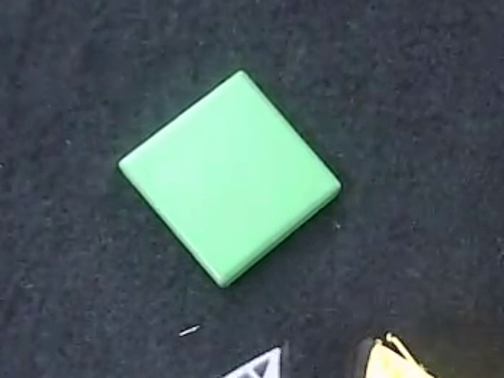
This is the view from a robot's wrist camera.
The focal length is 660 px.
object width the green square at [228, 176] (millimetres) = 34
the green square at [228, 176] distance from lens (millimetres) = 139
